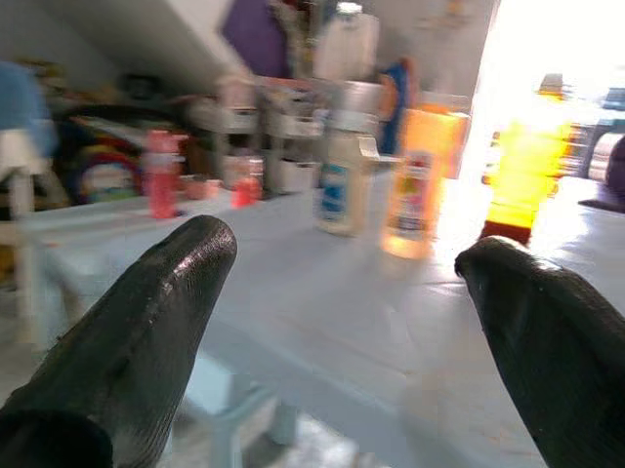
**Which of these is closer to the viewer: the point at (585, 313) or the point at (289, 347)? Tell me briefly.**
The point at (585, 313) is in front.

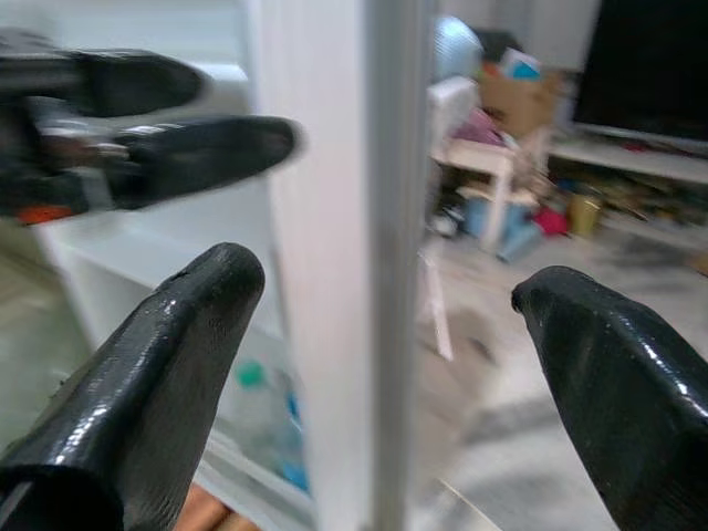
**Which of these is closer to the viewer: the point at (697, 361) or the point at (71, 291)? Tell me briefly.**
The point at (697, 361) is in front.

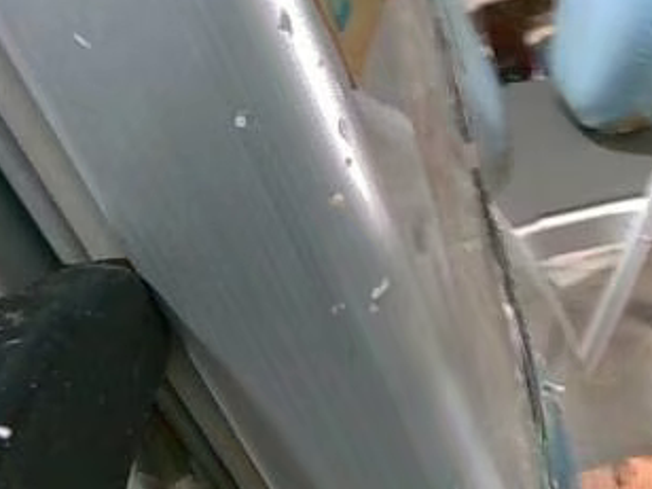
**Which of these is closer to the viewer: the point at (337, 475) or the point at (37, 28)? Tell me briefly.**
The point at (37, 28) is in front.

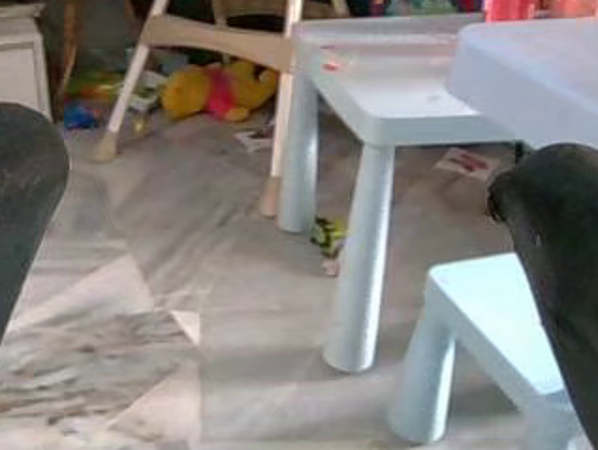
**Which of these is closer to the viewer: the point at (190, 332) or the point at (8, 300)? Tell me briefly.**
The point at (8, 300) is in front.

